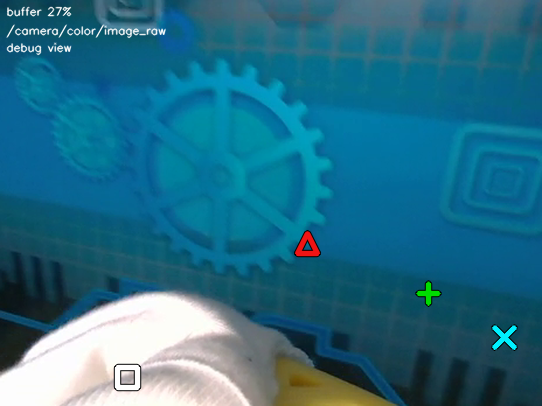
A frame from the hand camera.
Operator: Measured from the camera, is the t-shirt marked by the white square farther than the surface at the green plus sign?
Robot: No.
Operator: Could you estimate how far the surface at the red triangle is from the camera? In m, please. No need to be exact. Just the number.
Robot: 0.59
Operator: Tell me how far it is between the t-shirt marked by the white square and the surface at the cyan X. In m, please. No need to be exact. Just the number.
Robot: 0.59
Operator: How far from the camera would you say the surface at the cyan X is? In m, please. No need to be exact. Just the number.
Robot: 0.55
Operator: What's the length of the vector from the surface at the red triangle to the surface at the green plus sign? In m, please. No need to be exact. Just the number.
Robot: 0.16
